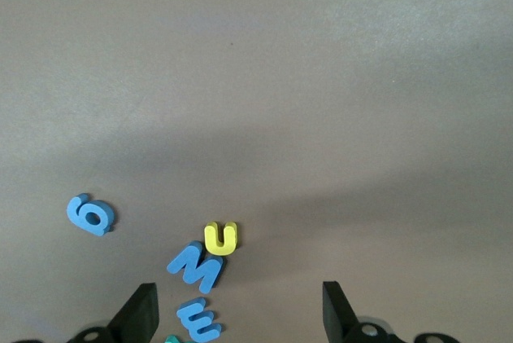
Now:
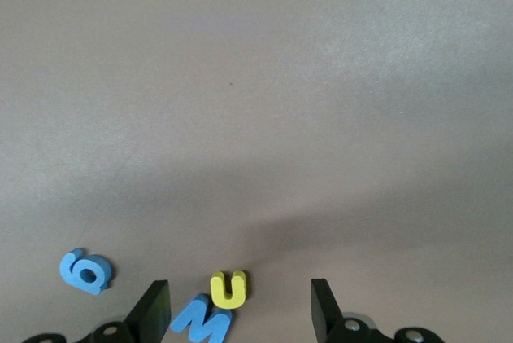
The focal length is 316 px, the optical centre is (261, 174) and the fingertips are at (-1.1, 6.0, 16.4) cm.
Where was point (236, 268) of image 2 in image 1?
[228, 219]
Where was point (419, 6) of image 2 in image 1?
out of view
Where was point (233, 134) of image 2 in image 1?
[232, 93]
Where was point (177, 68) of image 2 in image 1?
[180, 24]
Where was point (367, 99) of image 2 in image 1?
[361, 67]
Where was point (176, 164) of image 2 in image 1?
[177, 119]
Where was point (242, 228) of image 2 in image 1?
[237, 183]
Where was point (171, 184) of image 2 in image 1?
[172, 138]
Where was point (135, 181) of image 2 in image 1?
[137, 133]
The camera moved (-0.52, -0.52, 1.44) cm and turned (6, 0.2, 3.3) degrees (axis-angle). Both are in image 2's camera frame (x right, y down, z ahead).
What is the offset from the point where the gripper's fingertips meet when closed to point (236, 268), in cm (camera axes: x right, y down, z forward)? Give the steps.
Match in image 1: (228, 219)
Lens distortion: small
Corrected for the turn = (228, 219) rotated by (-6, -0.2, -3.3) degrees = (230, 255)
Shift in y = 255 - 268 = -13 px
Pixels from centre = 255 - 174 = 81 px
Depth = (focal length × move down - pixels from centre × move ahead) / shift = (316 × (-0.52) - 81 × 1.44) / (-13) = (-164.32 - 116.64) / (-13) = -280.96 / (-13) = 21.6 cm
Right of the camera = (x - centre x) × depth / focal length = (236 - 261) × 21.6 / 316 = -1.7 cm
Down from the camera = (y - centre y) × depth / focal length = (268 - 174) × 21.6 / 316 = 6.4 cm
From the fingertips = (right, down, depth) - fingertips = (-1.7, 6.4, 21.6) - (-1.1, 6.0, 16.4) = (-0.6, 0.4, 5.2) cm
Is that point where the fingertips would close? no
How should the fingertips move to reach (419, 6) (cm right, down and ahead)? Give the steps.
Match in image 1: out of view, so can't triangulate
Depth by eye ≈ 18.5 cm
Right of the camera ≈ 9.4 cm
Down from the camera ≈ -10.0 cm
From the fingertips = (right, down, depth) - fingertips = (9.4, -10.0, 18.5) - (-1.1, 6.0, 16.4) = (10.5, -16.0, 2.1) cm
Is that point where the fingertips would close? no
